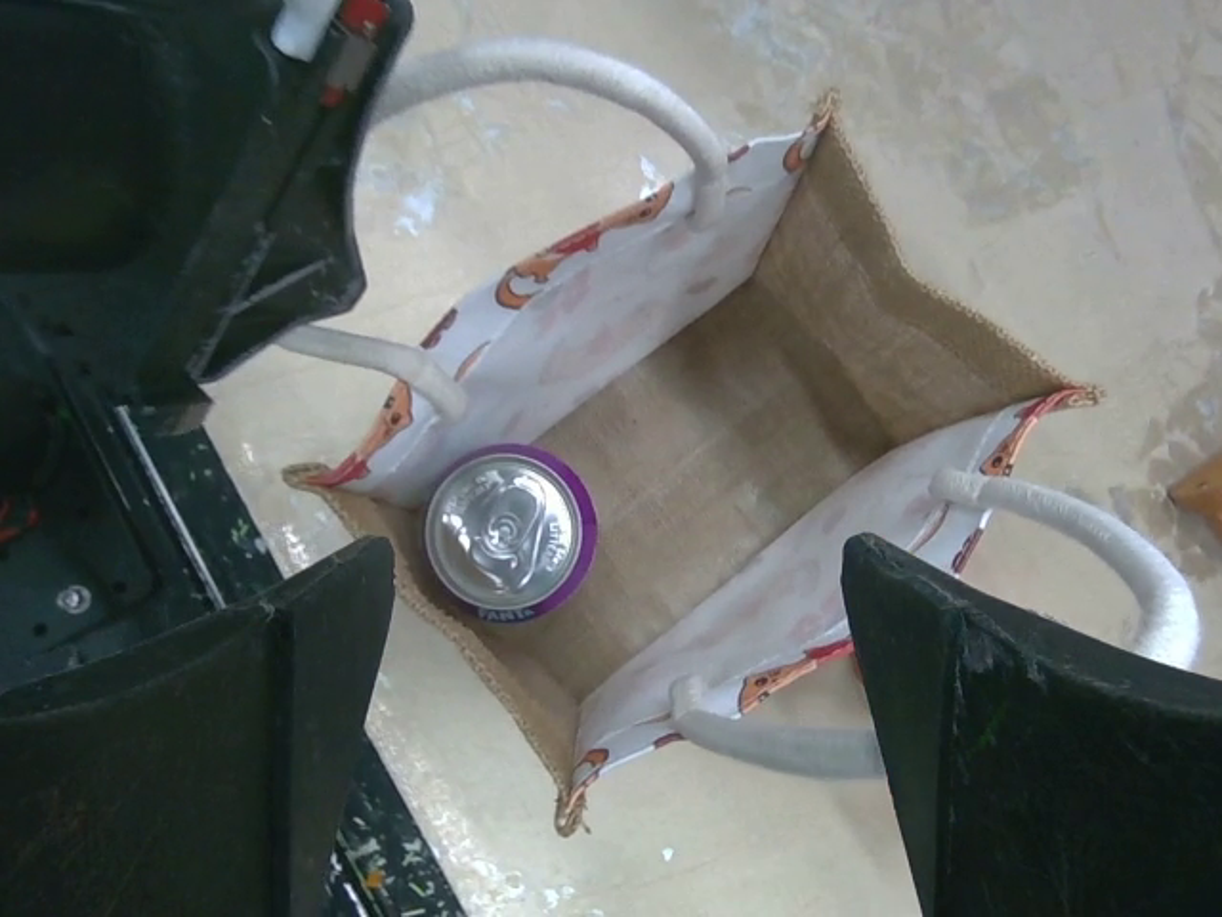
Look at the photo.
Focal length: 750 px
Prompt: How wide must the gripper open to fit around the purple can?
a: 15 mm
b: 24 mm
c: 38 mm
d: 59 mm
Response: d

